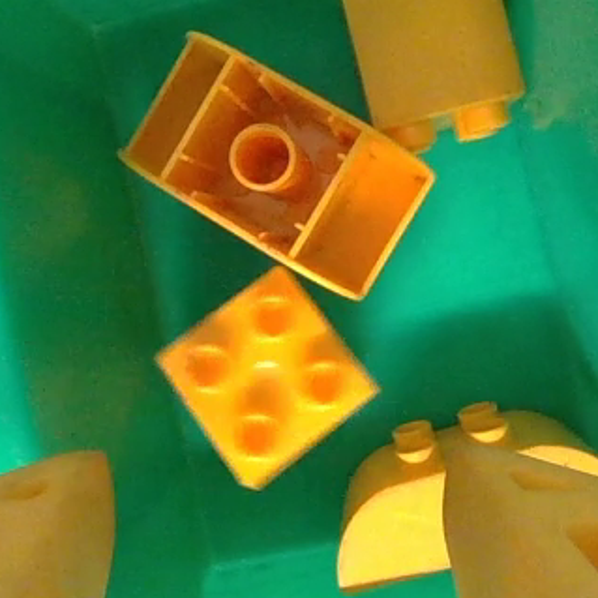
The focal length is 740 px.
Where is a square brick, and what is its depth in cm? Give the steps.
Location: (265, 403)
Opposite edges: (216, 312), (314, 442)
Apparent size = √((314 - 216)² + (442 - 312)²) = 163 px
Physical size ≈ 3.2 cm
Distance = focal length · physical size / apparent size = 740 · 3.2 / 163 = 14.5 cm
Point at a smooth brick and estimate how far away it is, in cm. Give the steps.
Location: (424, 19)
Opposite edges: (357, 58), (506, 20)
Apparent size = √((506 - 357)² + (58 - 20)²) = 154 px
Physical size ≈ 3.1 cm
Distance = focal length · physical size / apparent size = 740 · 3.1 / 154 = 14.9 cm
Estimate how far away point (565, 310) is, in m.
0.172
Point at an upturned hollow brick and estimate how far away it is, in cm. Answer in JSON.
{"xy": [280, 160], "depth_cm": 15.3}
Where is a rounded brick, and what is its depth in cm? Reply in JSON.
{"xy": [405, 516], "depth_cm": 15.0}
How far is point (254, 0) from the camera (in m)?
0.188
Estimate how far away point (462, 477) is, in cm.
8.5
